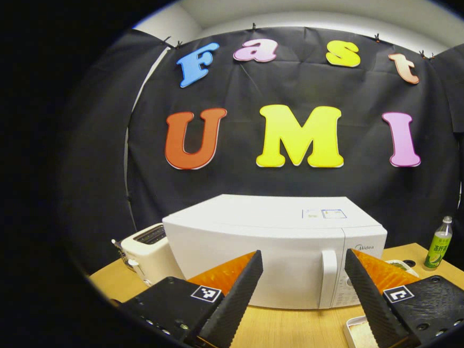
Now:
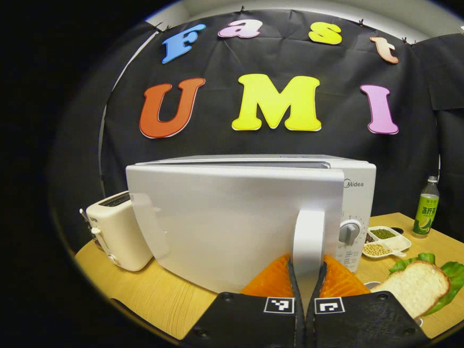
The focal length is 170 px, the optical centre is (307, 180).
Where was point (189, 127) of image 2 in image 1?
[215, 160]
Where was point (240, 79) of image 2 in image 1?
[261, 110]
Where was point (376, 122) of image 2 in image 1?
[398, 154]
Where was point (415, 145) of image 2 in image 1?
[436, 172]
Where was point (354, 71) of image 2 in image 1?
[375, 97]
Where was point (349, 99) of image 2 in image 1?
[371, 130]
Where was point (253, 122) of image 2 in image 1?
[277, 159]
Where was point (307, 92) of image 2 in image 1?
[329, 125]
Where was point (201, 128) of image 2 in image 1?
[226, 161]
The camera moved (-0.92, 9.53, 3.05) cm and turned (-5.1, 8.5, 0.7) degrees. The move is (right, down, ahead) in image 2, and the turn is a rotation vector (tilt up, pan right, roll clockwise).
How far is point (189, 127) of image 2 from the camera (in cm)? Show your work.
In image 1: (215, 160)
Lens distortion: too large to triangulate
Depth ≈ 51.1 cm
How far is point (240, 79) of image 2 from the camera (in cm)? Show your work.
In image 1: (261, 110)
Lens distortion: too large to triangulate
Depth ≈ 53.3 cm
